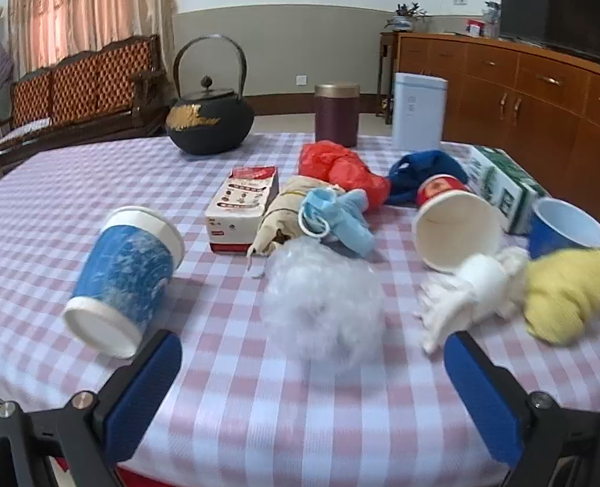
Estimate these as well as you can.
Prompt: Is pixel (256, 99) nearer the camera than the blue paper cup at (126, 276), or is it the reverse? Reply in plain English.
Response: The blue paper cup at (126, 276) is nearer the lens.

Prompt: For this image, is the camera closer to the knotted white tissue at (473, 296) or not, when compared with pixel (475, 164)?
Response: Yep

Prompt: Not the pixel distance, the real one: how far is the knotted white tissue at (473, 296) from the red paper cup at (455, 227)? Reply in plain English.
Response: approx 8 centimetres

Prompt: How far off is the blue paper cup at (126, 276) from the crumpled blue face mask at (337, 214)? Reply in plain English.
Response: They're about 15 centimetres apart.

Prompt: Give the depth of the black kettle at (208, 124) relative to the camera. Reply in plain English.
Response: Depth: 42 centimetres.

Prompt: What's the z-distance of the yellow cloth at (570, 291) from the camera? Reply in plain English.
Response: Close to 15 centimetres.

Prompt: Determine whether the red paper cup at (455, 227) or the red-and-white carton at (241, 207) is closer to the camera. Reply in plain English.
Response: That's the red paper cup.

